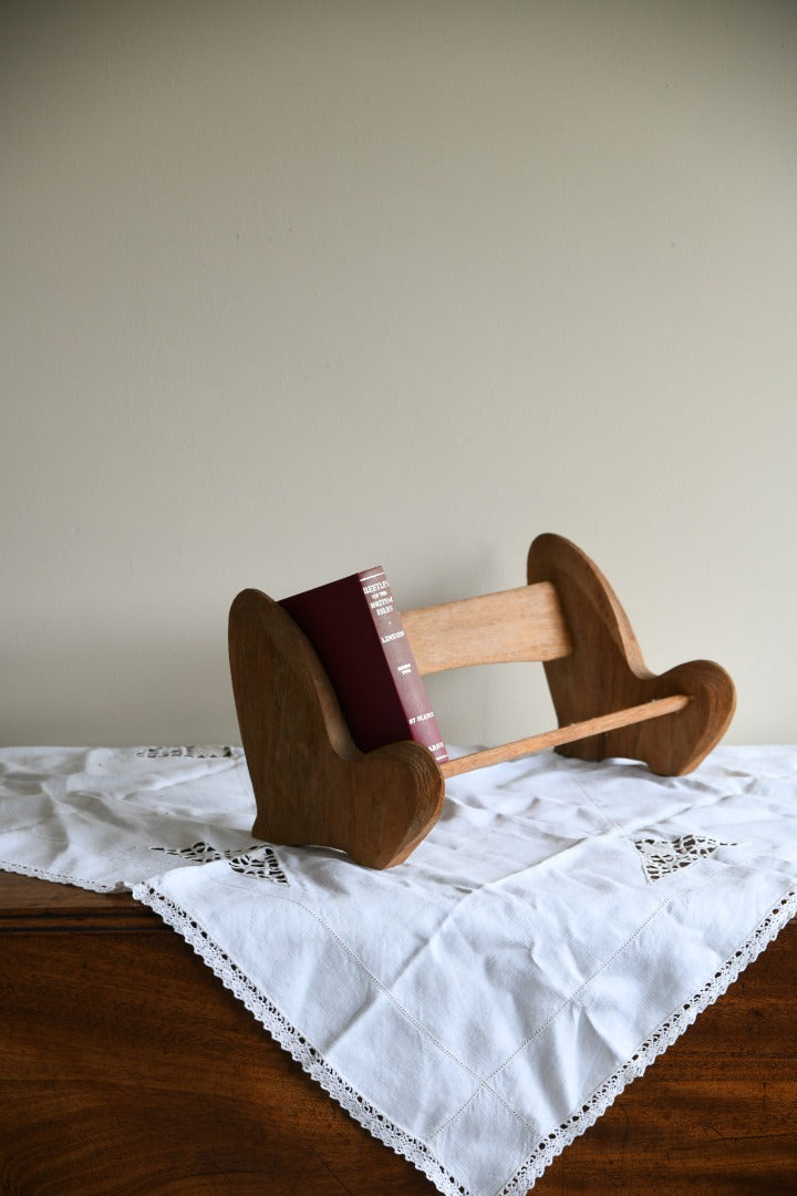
Operator: Which is closest to the camera between the limed oak book trough at x=455, y=639 and the carved wooden end panel at x=318, y=750?
Robot: the carved wooden end panel
Operator: What's your best estimate of how long the book spine is?
Robot: ~15.5 centimeters
Operator: I'm wondering how far the book spine at x=401, y=662 is from the carved wooden end panel at x=318, y=750.
Robot: ~9.0 centimeters
